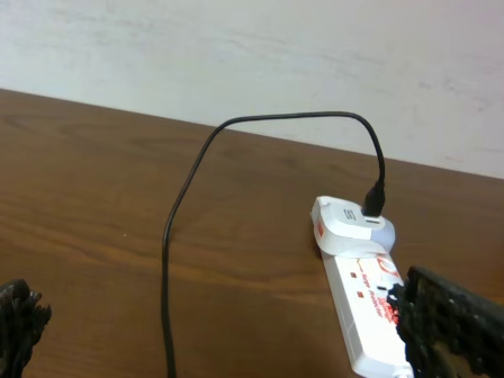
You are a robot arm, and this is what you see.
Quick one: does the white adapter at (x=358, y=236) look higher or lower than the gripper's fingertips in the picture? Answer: The white adapter at (x=358, y=236) is higher in the picture.
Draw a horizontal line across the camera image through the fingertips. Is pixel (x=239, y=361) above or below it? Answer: Pixel (x=239, y=361) appears below the fingertips in the camera image.
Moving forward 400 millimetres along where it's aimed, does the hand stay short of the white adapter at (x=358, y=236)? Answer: No.
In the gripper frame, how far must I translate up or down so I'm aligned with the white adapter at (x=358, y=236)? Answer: The gripper's vertical error to the white adapter at (x=358, y=236), expressed in its own frame, is 118 millimetres down.
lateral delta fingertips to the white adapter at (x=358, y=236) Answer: The TCP must translate sideways to align with the white adapter at (x=358, y=236), by 135 millimetres right.
